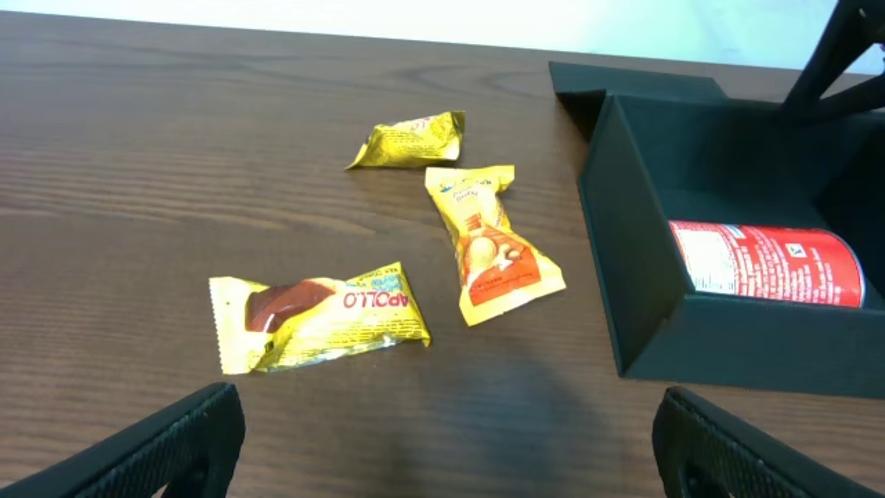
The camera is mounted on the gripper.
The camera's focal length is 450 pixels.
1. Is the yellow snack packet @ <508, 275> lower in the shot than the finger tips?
no
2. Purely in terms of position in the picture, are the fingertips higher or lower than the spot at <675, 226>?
lower
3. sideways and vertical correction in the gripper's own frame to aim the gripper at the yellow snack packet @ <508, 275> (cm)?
right 3.9 and down 6.3
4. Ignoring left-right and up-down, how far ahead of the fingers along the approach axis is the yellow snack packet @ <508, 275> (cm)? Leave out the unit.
16.9
